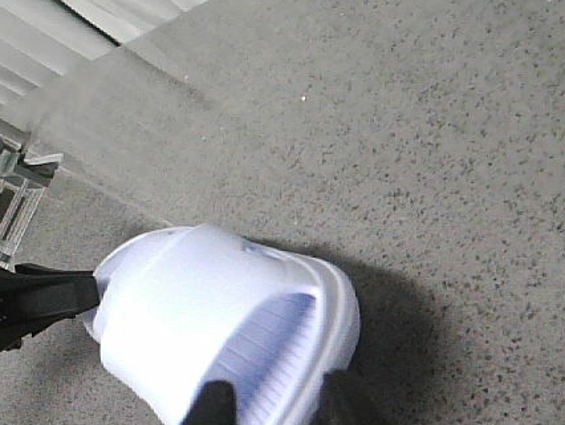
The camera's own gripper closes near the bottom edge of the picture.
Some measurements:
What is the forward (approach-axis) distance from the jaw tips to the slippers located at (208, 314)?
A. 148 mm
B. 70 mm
A.
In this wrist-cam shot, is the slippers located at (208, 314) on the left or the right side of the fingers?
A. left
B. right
A.
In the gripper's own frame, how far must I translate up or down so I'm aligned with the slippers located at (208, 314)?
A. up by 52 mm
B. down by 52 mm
B.
